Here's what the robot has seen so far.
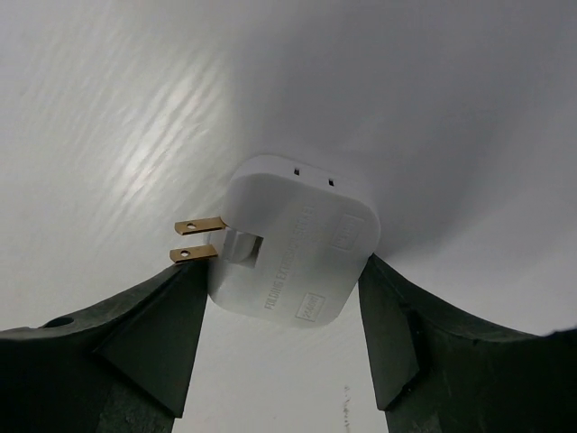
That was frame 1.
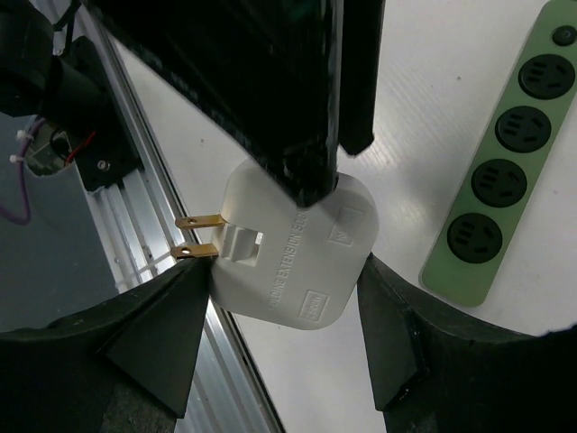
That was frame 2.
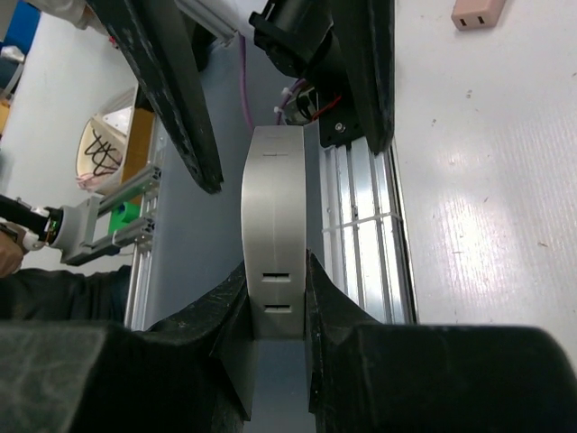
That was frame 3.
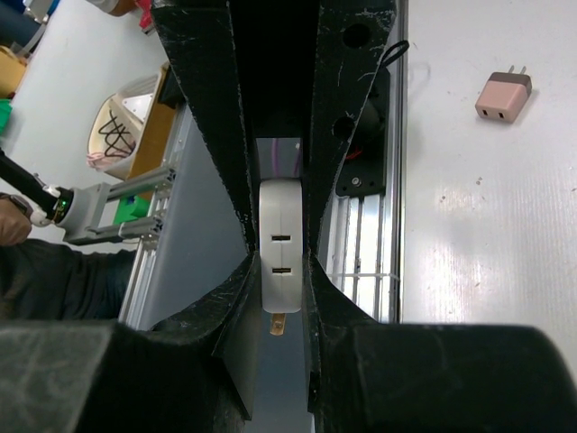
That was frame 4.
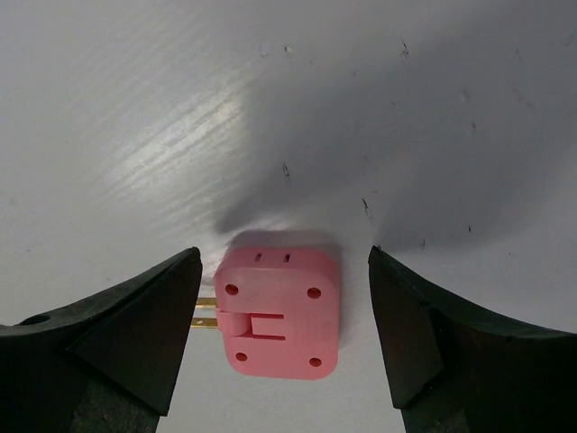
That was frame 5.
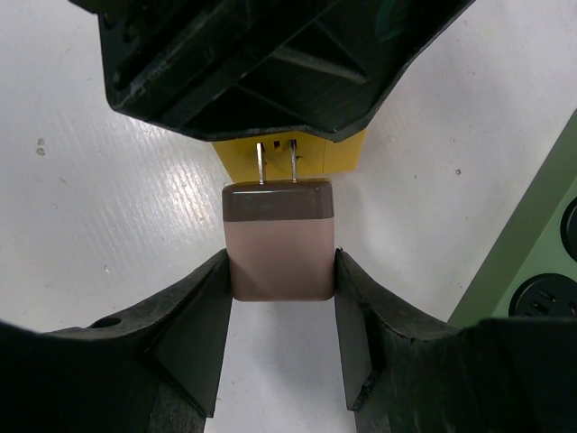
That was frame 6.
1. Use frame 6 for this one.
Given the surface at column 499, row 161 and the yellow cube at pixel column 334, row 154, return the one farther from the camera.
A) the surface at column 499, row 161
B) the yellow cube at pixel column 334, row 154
A) the surface at column 499, row 161
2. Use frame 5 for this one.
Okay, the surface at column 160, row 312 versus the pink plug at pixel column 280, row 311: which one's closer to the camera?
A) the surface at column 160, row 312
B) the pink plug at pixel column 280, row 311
A) the surface at column 160, row 312
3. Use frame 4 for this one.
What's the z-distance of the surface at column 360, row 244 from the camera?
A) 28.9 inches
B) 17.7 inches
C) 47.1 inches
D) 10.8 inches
B) 17.7 inches
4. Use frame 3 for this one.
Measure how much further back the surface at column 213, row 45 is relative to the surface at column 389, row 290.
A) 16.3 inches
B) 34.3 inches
A) 16.3 inches
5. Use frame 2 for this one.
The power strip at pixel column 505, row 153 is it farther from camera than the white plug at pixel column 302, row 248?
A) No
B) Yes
B) Yes
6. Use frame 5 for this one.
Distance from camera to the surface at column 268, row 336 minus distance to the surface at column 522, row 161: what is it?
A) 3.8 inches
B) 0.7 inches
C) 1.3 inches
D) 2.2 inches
C) 1.3 inches
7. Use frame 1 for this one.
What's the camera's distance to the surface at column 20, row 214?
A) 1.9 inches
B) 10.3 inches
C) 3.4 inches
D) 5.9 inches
D) 5.9 inches
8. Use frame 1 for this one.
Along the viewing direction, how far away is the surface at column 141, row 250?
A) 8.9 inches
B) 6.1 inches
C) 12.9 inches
B) 6.1 inches
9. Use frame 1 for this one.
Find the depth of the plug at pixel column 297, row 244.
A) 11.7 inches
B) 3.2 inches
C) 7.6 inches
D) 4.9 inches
D) 4.9 inches
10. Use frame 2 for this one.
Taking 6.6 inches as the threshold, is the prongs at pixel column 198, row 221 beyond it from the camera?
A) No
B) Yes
A) No
